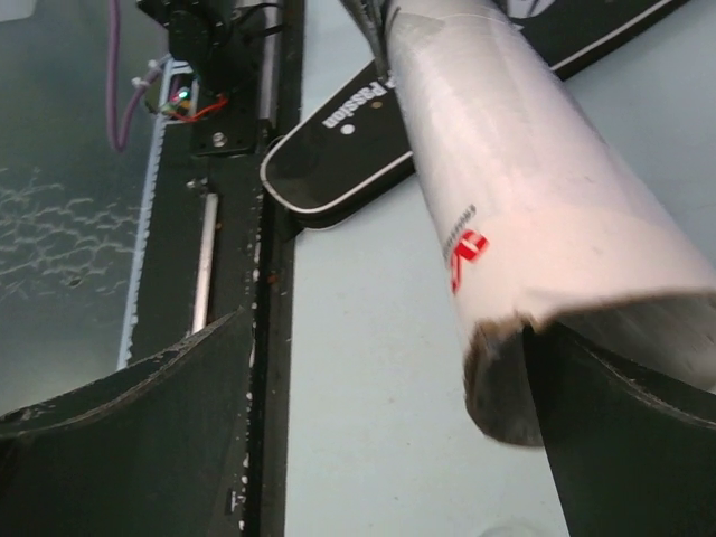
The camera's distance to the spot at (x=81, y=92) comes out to 0.583 metres.
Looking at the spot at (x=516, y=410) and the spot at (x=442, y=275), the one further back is the spot at (x=442, y=275).
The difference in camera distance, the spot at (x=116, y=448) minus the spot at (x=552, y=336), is -0.044 metres.
